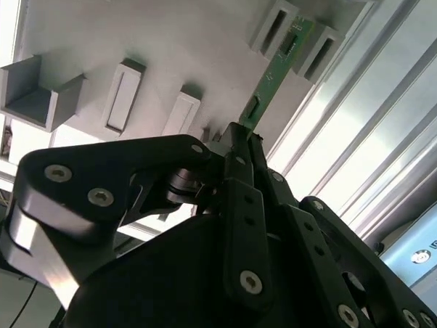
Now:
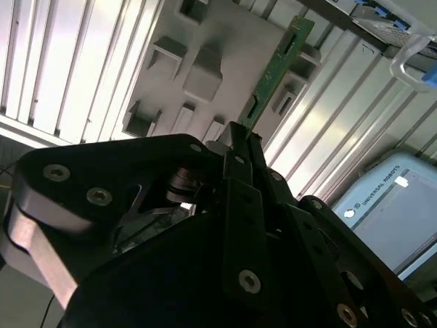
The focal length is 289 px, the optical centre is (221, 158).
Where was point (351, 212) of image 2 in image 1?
[424, 255]
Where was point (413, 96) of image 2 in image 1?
out of view
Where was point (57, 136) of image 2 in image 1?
out of view
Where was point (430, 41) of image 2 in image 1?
out of view
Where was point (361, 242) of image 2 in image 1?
on the gripper
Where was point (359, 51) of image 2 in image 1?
out of view
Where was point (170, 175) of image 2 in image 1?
on the gripper
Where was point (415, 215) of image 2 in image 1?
out of view
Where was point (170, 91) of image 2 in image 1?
[96, 35]
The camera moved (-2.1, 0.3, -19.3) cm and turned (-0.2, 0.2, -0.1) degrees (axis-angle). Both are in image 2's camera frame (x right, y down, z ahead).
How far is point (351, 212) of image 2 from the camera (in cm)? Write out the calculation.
Same point in image 1: (424, 255)
Lens distortion: small
Corrected for the turn = (424, 255) rotated by (0.2, -0.2, 0.1) degrees = (422, 254)
Disparity in x = 422 − 351 = 71 px
Pixels from centre = 422 − 221 = 201 px
Depth = (focal length × move right − pixels from centre × move ahead) ÷ disparity = (289 × (-2.1) − 201 × (-19.3)) ÷ 71 = (-606.9 − (-3879.3)) ÷ 71 = 3272.4 ÷ 71 = 46.1 cm
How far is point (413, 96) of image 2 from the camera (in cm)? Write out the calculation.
Same point in image 1: out of view, so can't triangulate
Depth by eye ≈ 40.4 cm
